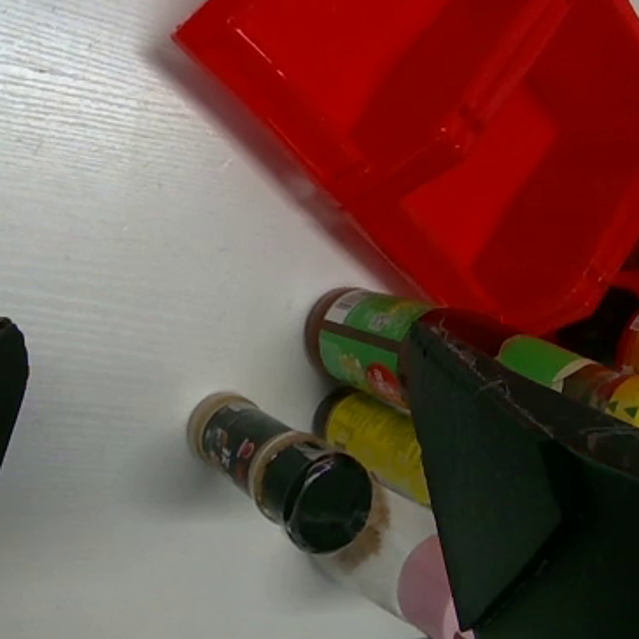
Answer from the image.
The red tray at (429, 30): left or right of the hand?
right
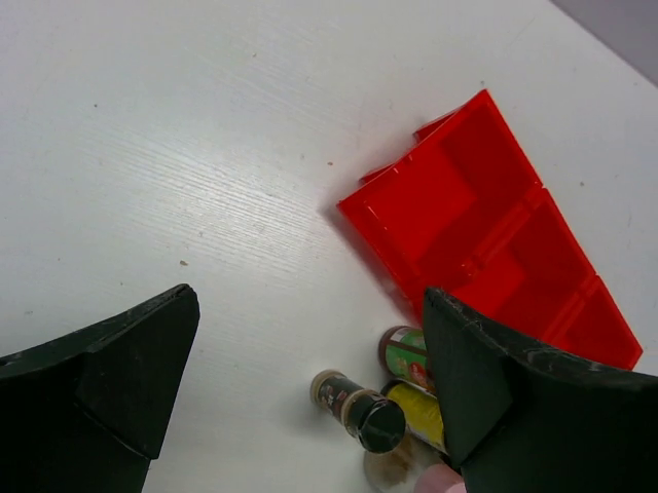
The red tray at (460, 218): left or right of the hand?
right
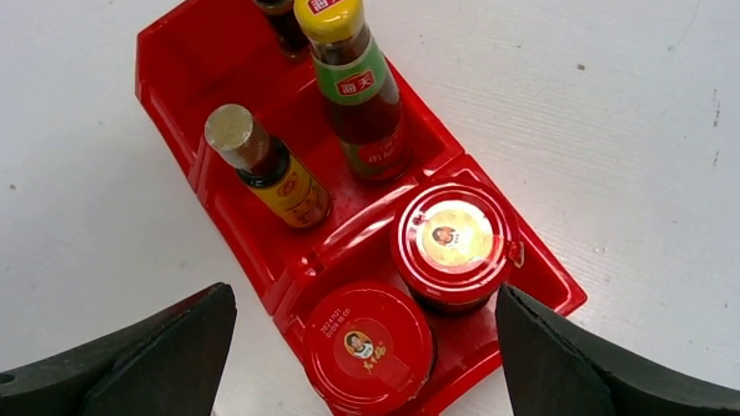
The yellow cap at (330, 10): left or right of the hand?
left
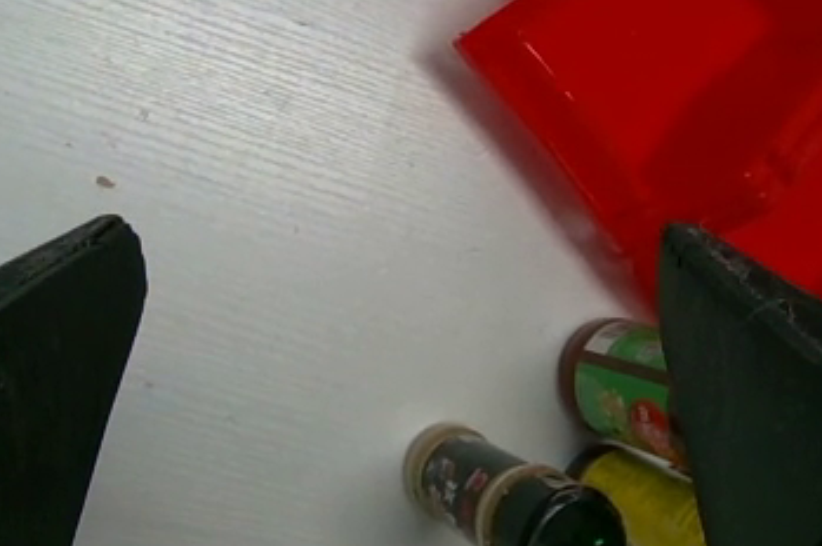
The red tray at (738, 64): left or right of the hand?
right
